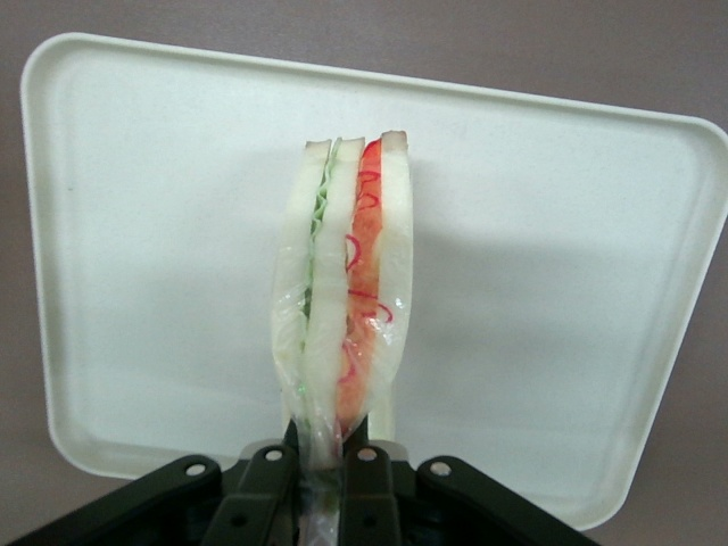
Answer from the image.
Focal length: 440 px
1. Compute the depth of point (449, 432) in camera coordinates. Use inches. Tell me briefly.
Around 11.4 in.
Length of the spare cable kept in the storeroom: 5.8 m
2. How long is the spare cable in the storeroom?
5.8 m
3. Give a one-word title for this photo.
Lunch
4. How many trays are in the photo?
Just one
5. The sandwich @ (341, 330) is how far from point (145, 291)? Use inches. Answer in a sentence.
It's about 7.4 in.
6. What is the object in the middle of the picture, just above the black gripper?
It is a sandwich in clear plastic wrap.
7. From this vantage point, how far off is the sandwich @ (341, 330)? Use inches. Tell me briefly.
Roughly 5.1 in from the viewpoint.
